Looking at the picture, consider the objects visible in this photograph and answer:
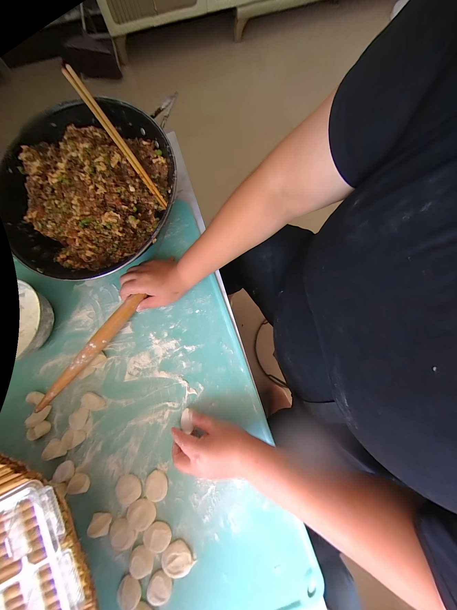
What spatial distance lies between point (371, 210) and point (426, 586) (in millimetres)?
330

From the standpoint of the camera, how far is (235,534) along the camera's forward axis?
1.006 ft

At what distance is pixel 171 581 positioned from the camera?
300 mm

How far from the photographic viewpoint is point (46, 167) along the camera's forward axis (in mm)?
368

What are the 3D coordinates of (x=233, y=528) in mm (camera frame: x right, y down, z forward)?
(8, 335, 309)

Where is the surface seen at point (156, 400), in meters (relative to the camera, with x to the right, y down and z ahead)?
(-0.125, 0.165, 0.354)

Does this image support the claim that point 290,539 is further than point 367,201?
Yes

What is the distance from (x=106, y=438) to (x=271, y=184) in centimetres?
46.3

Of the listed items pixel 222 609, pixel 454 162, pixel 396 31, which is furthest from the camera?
pixel 222 609

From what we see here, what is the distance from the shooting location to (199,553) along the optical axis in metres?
0.307

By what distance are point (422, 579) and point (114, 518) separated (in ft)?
1.263

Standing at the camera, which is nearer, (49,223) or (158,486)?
(158,486)

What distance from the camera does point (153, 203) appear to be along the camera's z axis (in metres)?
0.396

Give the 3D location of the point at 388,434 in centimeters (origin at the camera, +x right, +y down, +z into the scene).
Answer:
(12.6, 10.1, 16.2)

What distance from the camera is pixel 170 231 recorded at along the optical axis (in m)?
0.426

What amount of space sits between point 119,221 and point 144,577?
55.5 cm

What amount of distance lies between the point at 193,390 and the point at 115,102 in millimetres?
504

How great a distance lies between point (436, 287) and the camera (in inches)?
5.49

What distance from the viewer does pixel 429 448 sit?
141 mm

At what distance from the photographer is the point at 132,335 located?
1.254 ft

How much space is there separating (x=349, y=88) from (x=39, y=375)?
1.915 ft

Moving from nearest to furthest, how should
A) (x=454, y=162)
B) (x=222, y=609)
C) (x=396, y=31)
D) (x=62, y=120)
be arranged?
(x=454, y=162)
(x=396, y=31)
(x=222, y=609)
(x=62, y=120)

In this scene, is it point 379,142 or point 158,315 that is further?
point 158,315
